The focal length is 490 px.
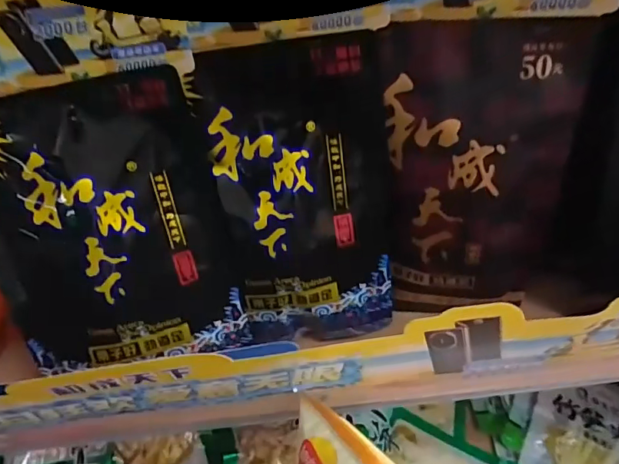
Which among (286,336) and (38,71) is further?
(286,336)

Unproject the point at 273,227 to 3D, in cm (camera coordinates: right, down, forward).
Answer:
(-2.4, -0.3, 31.8)

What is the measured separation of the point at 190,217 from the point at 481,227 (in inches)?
7.47

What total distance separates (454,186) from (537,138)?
0.05 m

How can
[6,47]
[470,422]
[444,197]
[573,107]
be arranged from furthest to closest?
[470,422] → [444,197] → [573,107] → [6,47]

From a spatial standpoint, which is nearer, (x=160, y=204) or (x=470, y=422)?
(x=160, y=204)

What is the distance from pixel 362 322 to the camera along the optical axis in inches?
14.13

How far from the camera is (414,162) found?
30.7 centimetres

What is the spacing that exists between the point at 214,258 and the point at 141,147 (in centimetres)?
8.5

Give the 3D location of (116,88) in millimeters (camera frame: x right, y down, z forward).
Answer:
(-109, -81, 275)

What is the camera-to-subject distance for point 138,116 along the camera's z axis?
0.28 metres

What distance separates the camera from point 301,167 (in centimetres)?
30.9

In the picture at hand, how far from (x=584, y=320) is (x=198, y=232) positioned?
0.24 metres

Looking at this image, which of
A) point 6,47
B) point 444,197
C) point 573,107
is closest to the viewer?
point 6,47

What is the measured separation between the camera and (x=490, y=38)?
0.27m

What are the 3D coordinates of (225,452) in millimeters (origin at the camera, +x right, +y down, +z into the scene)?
(-110, 291, 641)

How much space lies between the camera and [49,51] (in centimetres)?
25.8

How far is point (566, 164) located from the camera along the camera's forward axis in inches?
11.72

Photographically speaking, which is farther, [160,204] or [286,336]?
[286,336]

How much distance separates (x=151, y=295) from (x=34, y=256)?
7.4 cm

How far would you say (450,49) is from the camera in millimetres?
272

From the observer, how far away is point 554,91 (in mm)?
275

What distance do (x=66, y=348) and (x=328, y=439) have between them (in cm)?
18.1
